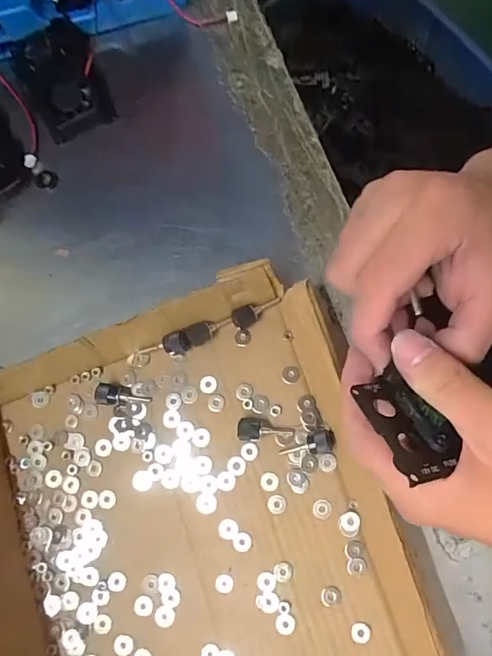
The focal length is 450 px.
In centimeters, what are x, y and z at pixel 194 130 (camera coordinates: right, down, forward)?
(-3.9, -15.5, 37.8)

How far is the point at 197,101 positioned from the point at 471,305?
0.924ft

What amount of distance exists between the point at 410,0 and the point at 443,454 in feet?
3.590

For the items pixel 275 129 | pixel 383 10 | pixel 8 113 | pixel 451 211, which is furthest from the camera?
pixel 383 10

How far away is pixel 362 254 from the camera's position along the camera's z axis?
0.665 feet

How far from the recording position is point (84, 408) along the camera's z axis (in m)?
0.326

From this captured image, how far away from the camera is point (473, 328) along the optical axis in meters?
0.196

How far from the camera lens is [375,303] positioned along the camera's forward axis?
0.641 ft

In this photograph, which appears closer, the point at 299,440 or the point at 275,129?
the point at 299,440

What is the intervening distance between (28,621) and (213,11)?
47.6 centimetres

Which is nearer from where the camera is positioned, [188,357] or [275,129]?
[188,357]

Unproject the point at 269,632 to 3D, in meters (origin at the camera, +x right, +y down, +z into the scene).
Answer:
(0.014, 0.190, 0.262)

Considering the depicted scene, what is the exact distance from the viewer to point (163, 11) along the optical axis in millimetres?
400

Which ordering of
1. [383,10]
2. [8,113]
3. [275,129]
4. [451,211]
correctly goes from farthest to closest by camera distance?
[383,10] → [8,113] → [275,129] → [451,211]

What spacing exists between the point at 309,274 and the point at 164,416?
0.144 m

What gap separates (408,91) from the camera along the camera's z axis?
0.992 m

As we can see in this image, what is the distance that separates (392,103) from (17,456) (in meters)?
0.988

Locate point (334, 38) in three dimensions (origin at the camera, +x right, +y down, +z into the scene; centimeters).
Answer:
(19.2, -60.7, 99.3)

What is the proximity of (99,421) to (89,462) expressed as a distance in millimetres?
29

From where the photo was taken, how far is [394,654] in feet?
0.806

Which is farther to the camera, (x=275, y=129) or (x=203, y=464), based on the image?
(x=275, y=129)

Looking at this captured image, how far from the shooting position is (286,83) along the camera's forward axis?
374mm

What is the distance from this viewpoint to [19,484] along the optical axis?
31.8 cm
